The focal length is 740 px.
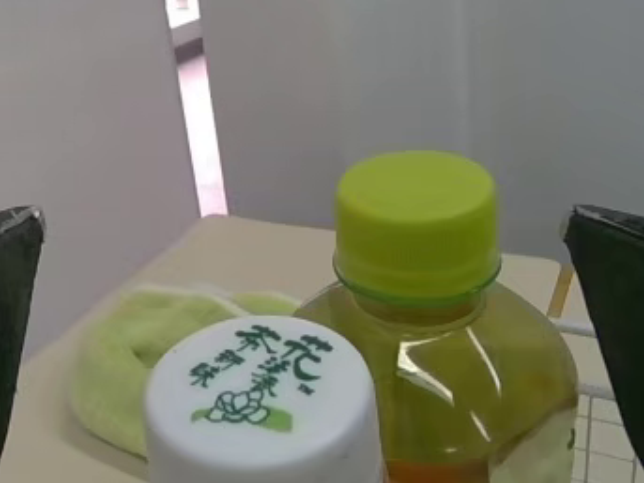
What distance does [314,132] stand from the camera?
33.68 inches

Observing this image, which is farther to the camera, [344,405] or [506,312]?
[506,312]

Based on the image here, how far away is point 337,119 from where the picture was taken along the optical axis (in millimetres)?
837

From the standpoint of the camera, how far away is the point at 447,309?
0.139 metres

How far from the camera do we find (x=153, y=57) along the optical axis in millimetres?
796

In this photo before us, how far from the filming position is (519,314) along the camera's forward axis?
0.503 feet

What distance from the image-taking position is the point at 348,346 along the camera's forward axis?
9.4cm

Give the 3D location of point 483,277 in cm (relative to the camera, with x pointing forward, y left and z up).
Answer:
(13.7, -2.8, -0.6)

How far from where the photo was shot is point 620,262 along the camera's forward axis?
93mm

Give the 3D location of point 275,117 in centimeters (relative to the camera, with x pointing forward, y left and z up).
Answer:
(86.6, 5.5, 14.7)

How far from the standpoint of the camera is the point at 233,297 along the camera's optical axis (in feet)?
2.052

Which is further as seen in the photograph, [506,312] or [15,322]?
[506,312]

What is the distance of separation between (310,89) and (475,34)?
191 mm

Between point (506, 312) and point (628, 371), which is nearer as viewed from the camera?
point (628, 371)

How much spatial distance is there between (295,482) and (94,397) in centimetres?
49.1

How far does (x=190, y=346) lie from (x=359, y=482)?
0.027 metres

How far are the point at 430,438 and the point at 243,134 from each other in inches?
30.57

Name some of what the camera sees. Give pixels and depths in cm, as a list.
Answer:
- white cap (267,450): 7.9 cm
